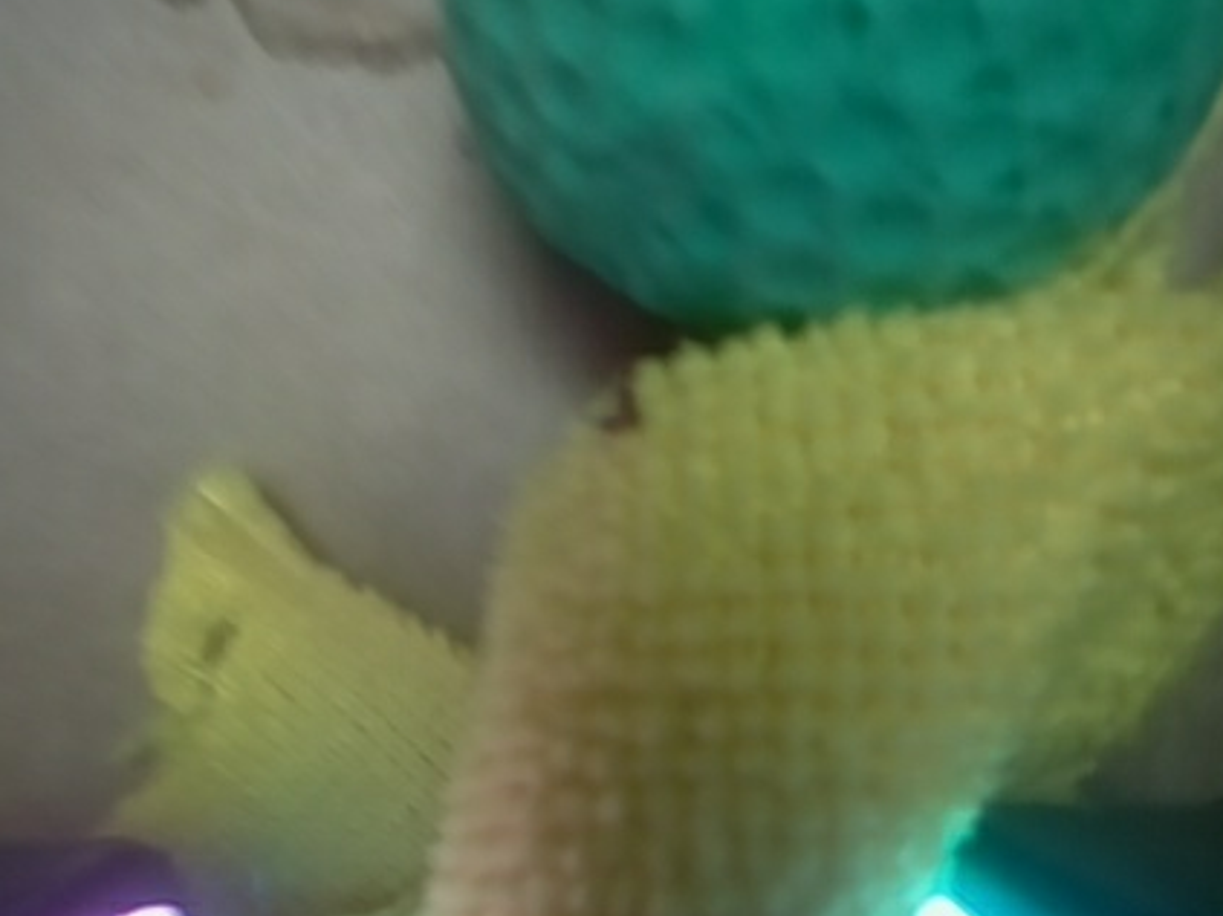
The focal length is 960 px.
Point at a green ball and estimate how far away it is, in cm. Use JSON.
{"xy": [845, 65], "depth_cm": 4.0}
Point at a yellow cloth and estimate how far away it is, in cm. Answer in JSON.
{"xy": [756, 729], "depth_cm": 5.8}
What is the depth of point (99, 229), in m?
0.067
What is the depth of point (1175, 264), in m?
0.066
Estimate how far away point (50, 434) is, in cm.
7.0
